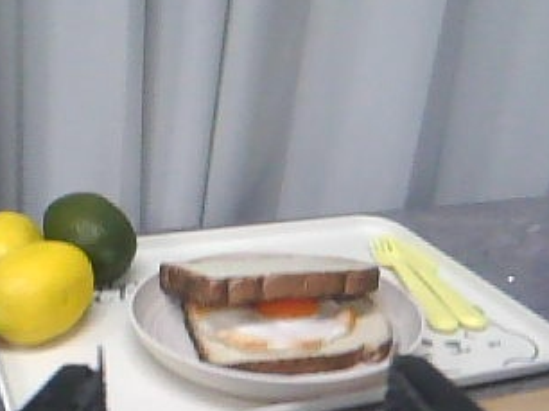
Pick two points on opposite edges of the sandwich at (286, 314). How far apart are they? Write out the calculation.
True size ≈ 13.8 cm
Edge pixels: (183, 314), (384, 314)
Size in the image = 384 − 183 = 201 px
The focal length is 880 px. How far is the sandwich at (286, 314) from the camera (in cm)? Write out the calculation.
Distance = focal length × true size / size in the image = 880 × 13.8 / 201 = 60.4 cm
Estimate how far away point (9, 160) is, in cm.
75.5
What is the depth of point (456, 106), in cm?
87.6
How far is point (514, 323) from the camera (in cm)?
64.2
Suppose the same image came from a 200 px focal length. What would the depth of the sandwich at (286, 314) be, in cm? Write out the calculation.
Distance = focal length × true size / size in the image = 200 × 13.8 / 201 = 13.7 cm
